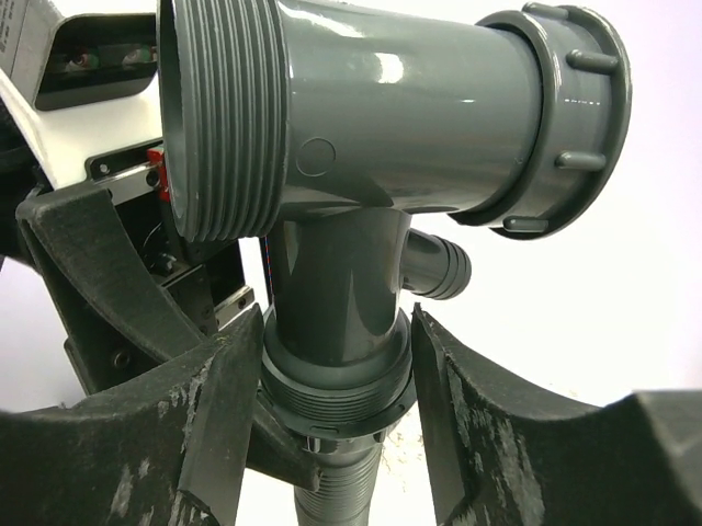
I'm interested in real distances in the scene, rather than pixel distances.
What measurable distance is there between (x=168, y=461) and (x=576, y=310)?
0.799 meters

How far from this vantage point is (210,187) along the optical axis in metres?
0.091

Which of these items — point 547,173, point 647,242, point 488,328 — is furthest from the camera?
point 488,328

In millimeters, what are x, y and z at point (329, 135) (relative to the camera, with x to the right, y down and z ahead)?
(-5, -28, 93)

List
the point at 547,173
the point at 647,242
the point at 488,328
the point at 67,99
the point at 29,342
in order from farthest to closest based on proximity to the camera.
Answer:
1. the point at 488,328
2. the point at 647,242
3. the point at 29,342
4. the point at 67,99
5. the point at 547,173

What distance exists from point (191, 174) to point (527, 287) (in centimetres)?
81.4

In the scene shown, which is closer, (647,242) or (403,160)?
(403,160)

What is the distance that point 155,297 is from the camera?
136 millimetres

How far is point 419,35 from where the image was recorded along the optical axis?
3.93 inches

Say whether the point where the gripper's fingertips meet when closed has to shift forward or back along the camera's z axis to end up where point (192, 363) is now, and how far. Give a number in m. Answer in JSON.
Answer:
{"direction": "back", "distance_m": 0.052}

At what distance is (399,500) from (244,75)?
575 millimetres

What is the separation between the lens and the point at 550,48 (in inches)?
4.12

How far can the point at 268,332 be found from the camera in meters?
0.149

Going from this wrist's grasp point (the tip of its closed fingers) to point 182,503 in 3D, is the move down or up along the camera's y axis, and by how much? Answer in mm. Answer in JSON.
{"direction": "down", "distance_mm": 24}

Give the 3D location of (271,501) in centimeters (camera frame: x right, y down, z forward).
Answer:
(-10.3, 29.5, 53.4)

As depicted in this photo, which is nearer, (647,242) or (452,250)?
(452,250)

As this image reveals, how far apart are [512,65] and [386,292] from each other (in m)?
0.069

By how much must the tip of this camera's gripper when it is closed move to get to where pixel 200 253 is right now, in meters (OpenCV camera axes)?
(-0.058, -0.025, 0.031)

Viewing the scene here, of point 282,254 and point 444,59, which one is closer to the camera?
point 444,59

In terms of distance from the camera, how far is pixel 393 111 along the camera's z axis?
0.096m

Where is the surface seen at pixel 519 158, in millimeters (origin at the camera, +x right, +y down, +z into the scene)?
(42, -27, 109)

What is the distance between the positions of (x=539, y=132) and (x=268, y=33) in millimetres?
69

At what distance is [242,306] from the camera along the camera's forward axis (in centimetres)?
22.5

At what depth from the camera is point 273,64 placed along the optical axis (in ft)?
0.282

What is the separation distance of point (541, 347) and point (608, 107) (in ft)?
2.469

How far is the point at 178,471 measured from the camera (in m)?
0.077

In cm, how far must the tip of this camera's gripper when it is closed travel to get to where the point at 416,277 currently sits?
3.2
